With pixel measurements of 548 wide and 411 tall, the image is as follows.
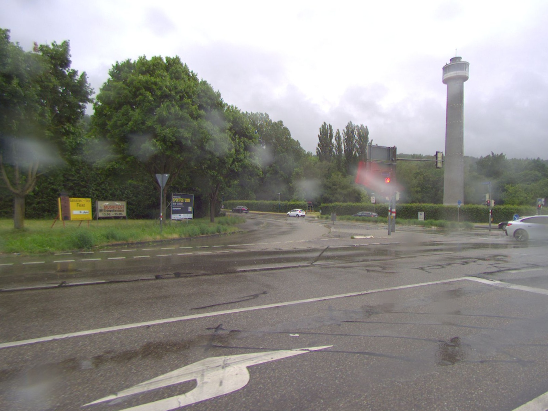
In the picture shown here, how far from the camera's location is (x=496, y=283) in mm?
7044

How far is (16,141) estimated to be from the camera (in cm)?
1590

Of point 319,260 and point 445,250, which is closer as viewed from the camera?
point 319,260

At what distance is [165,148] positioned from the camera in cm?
2176

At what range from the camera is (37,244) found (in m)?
11.8

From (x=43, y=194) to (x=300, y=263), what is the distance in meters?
37.6

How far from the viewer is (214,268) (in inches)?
1197

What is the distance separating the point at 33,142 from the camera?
15.4 metres

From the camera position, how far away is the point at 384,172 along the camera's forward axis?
21228 millimetres

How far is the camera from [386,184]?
831 inches

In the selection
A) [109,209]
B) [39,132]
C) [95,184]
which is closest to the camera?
[39,132]

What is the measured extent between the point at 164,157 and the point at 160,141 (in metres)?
5.06

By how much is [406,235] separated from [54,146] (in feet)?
65.7

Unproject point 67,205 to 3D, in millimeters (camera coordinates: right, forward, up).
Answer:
(-12376, 20071, 11)

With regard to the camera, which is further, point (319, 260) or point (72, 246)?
point (72, 246)

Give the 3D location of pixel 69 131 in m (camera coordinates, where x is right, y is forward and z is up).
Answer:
(-10.79, 17.70, 3.74)

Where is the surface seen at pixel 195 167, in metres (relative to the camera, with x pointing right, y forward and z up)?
(-6.94, 29.74, 3.17)

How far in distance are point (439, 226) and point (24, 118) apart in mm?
34938

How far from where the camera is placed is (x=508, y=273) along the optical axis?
821cm

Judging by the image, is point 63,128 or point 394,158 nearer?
point 63,128

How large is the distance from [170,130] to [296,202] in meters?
55.4

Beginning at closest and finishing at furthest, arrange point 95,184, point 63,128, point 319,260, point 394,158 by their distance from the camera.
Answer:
point 319,260, point 63,128, point 394,158, point 95,184

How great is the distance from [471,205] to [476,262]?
1908 inches
